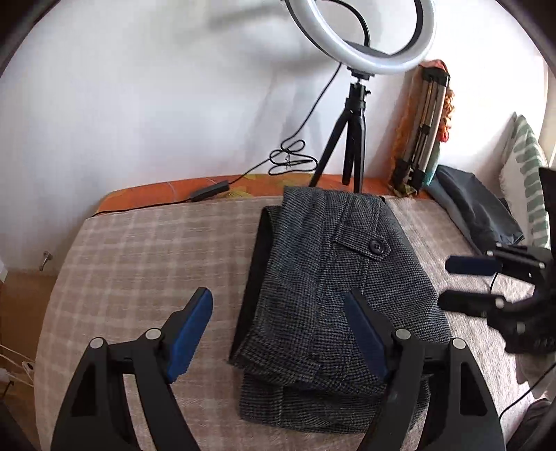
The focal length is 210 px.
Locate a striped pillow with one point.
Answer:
(528,187)

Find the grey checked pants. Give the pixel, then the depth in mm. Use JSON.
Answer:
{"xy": [334, 298], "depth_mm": 182}

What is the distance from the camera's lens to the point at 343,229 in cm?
22.8

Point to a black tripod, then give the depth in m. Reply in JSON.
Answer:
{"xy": [354, 139], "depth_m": 0.284}

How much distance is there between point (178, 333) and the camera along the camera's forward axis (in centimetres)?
7.0

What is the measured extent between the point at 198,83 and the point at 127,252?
0.280 m

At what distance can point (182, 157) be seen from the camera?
35.2cm

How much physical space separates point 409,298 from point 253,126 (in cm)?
34.7

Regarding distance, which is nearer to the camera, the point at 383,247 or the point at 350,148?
the point at 383,247

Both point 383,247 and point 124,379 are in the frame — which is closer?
point 124,379

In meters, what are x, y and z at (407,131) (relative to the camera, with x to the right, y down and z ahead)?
(0.269, -0.212, 0.341)

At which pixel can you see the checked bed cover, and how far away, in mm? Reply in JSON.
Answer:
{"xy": [139, 264], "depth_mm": 229}

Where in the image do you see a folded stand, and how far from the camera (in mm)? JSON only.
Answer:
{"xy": [420, 132], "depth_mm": 319}

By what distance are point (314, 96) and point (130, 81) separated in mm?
323

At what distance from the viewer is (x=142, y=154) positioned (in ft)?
1.070

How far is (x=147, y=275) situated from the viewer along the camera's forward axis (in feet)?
0.718

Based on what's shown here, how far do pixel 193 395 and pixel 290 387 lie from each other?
85 mm

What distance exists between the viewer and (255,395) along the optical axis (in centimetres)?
13.5

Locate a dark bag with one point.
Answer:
(476, 208)

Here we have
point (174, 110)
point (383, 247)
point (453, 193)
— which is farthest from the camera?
point (453, 193)

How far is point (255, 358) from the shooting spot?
0.456ft

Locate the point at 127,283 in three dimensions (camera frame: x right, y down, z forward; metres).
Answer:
(-0.182, 0.060, 0.206)

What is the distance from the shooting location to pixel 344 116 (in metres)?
0.272
